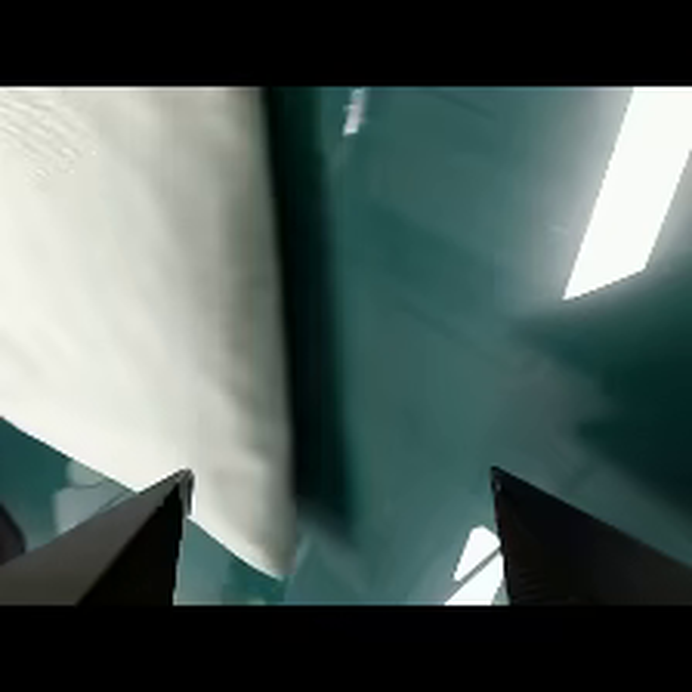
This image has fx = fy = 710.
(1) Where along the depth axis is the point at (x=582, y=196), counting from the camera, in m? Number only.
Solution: 0.136
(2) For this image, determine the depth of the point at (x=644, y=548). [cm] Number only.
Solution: 11.9
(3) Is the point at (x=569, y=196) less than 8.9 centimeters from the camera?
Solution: no
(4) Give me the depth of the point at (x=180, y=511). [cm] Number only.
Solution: 16.3
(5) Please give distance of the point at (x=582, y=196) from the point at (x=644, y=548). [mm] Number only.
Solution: 66
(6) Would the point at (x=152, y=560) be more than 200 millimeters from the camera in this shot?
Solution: no
